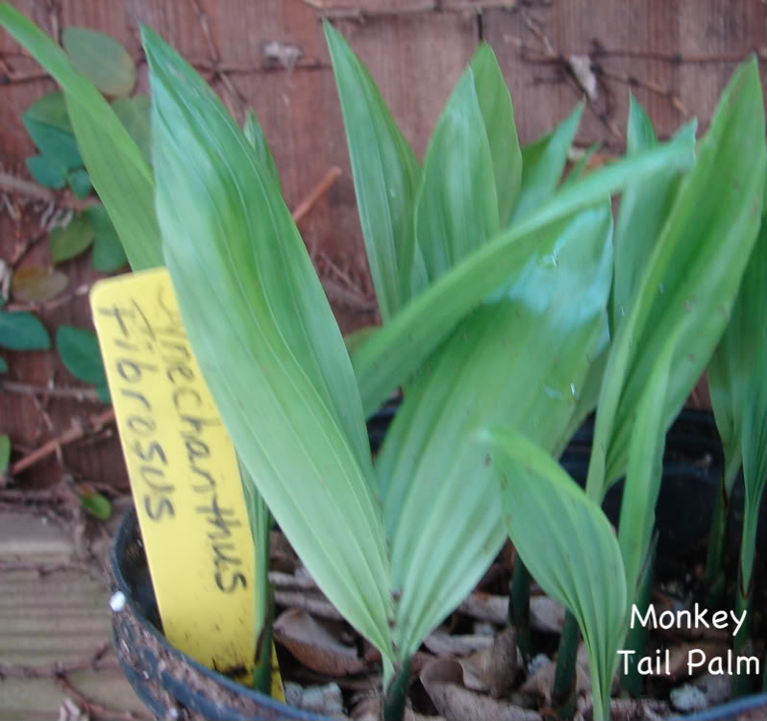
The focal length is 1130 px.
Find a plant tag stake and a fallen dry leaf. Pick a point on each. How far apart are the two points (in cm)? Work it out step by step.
Plant tag stake: at (179, 476), depth ≈ 29.6 cm
Fallen dry leaf: at (315, 644), depth ≈ 34.5 cm
Gap in the image plane ≈ 6.5 cm
Depth gap = 34.5 - 29.6 = 4.9 cm
Straight-line distance = √(gap in the image plane² + depth gap²) = √(6.5² + 4.9²) = 8.1 cm
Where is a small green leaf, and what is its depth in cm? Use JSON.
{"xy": [487, 275], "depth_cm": 26.5}
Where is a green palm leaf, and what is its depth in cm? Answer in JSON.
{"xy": [267, 340], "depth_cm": 25.5}
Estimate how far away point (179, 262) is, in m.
0.24
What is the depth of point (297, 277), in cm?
27.4
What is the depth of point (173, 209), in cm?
24.2
